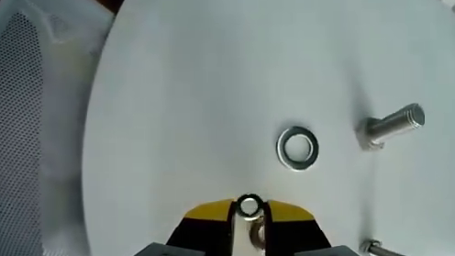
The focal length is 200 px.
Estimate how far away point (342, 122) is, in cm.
15.9
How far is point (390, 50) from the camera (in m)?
0.193
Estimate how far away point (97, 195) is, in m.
0.132
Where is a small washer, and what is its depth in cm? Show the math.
Location: (295, 165)
Endpoints: (287, 128), (307, 168)
Span in pixels = √((307 − 287)² + (168 − 128)²) = 45 px
Actual span ≈ 3.6 cm
Depth = focal length × actual span / span in pixels = 200 × 3.6 / 45 = 16.0 cm
